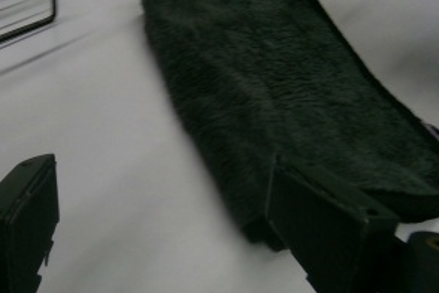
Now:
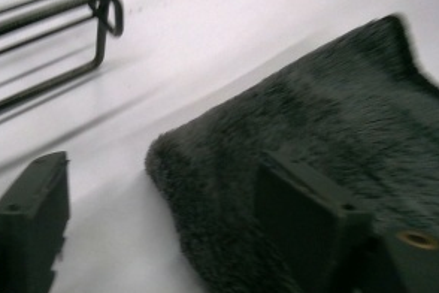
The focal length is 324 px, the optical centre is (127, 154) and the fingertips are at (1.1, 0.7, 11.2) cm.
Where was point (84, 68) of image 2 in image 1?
[43, 20]
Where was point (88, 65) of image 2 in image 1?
[47, 19]
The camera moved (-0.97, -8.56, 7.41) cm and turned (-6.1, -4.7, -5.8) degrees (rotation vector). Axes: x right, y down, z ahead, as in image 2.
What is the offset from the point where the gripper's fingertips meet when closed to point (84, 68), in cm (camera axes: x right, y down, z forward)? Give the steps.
Same point in image 1: (43, 20)
Lens distortion: small
With the camera's turn undone = (43, 20) rotated by (6.1, 4.7, 5.8) degrees = (83, -27)
Shift in y = -27 - 68 = -95 px
Pixels from centre = -27 - 154 = -181 px
Depth = (focal length * move down - pixels from centre * move ahead) / shift = (324 * (-8.56) - (-181) * 7.41) / (-95) = (-2773.44 - (-1341.21)) / (-95) = -1432.23 / (-95) = 15.1 cm
Right of the camera = (x - centre x) * depth / focal length = (84 - 127) * 15.1 / 324 = -2.0 cm
Down from the camera = (y - centre y) * depth / focal length = (68 - 154) * 15.1 / 324 = -4.0 cm
From the fingertips = (right, down, depth) - fingertips = (-2.0, -4.0, 15.1) - (1.1, 0.7, 11.2) = (-3.1, -4.7, 3.9) cm
Would the fingertips close on that exact spot? no
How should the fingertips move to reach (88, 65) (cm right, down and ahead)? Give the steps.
Same point in image 1: (47, 19)
Lens distortion: small
With the camera's turn undone = (47, 19) rotated by (6.1, 4.7, 5.8) degrees = (87, -27)
Shift in y = -27 - 65 = -92 px
Pixels from centre = -27 - 154 = -181 px
Depth = (focal length * move down - pixels from centre * move ahead) / shift = (324 * (-8.56) - (-181) * 7.41) / (-92) = (-2773.44 - (-1341.21)) / (-92) = -1432.23 / (-92) = 15.6 cm
Right of the camera = (x - centre x) * depth / focal length = (88 - 127) * 15.6 / 324 = -1.9 cm
Down from the camera = (y - centre y) * depth / focal length = (65 - 154) * 15.6 / 324 = -4.3 cm
From the fingertips = (right, down, depth) - fingertips = (-1.9, -4.3, 15.6) - (1.1, 0.7, 11.2) = (-3.0, -5.0, 4.4) cm
Would the fingertips close on that exact spot? no
